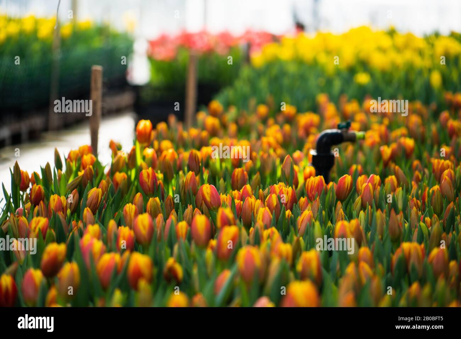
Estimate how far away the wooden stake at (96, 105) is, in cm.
417.5
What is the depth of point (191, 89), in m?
6.760
